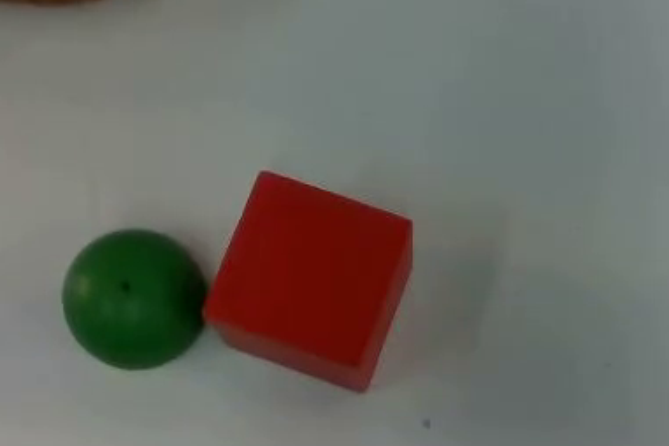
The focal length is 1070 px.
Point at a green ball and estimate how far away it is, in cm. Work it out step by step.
Pixel: (136, 292)
Edge pixels: (134, 230), (134, 367)
Apparent size = 367 - 230 = 137 px
Real size ~ 4.3 cm
Depth = focal length * real size / apparent size = 1070 * 4.3 / 137 = 33.6 cm
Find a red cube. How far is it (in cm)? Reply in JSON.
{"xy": [315, 267], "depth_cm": 31.8}
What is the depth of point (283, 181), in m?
0.325
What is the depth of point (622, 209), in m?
0.376
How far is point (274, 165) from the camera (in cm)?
37.8
